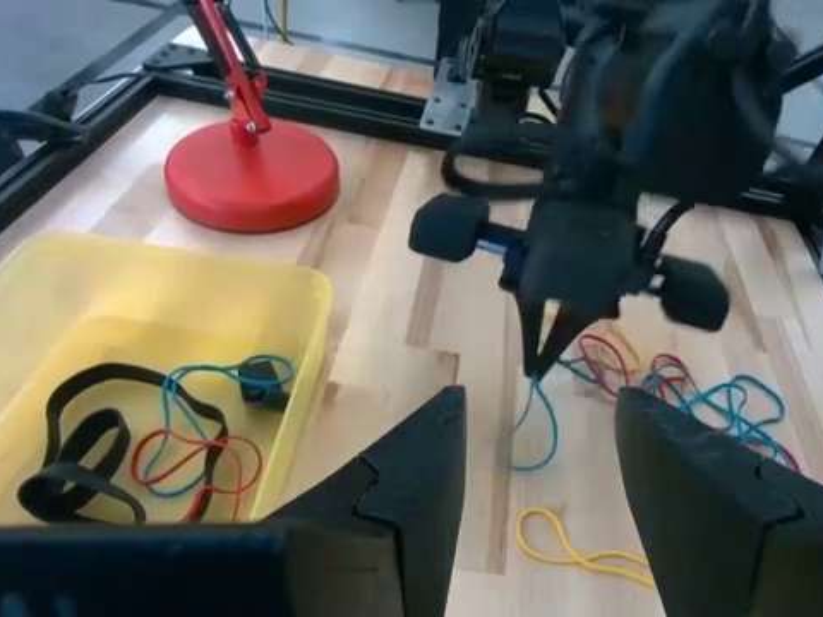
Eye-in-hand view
1. Is the shallow translucent yellow plastic bin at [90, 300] at a distance of less than 90 centimeters from the tips of the gripper fingers?
[A] Yes [B] No
A
